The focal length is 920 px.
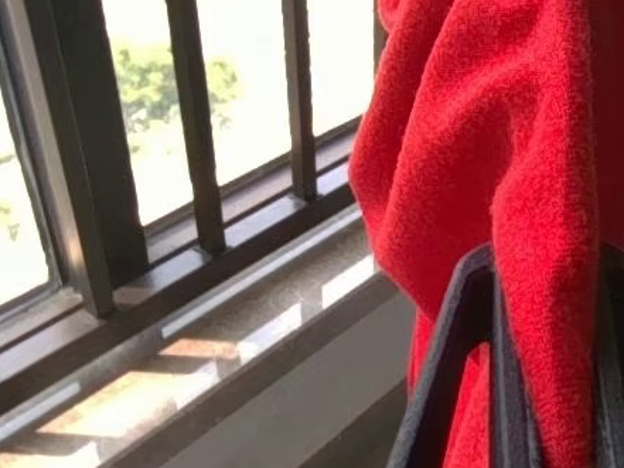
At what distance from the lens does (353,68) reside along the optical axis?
3.543 ft

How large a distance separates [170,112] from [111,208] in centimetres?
11.1

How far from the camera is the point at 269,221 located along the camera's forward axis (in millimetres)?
978

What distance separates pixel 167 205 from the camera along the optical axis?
3.079 ft

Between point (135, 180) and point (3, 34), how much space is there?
0.535 ft

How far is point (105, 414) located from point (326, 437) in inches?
12.35

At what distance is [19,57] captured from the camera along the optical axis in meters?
0.752

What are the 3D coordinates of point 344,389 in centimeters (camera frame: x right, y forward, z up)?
(3.9, 104.8, -17.8)

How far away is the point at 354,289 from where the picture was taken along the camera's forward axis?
0.978m

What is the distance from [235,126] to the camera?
1.003 meters

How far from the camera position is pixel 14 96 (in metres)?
0.811

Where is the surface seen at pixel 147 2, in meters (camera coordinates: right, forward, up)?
(-0.137, 0.844, 0.199)

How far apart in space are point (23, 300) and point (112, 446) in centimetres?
17.5

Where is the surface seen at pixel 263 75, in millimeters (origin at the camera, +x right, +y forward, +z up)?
(-46, 1008, 166)

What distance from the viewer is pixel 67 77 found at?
74.9 centimetres

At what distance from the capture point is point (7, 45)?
30.01 inches

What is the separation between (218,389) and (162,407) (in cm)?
5.3
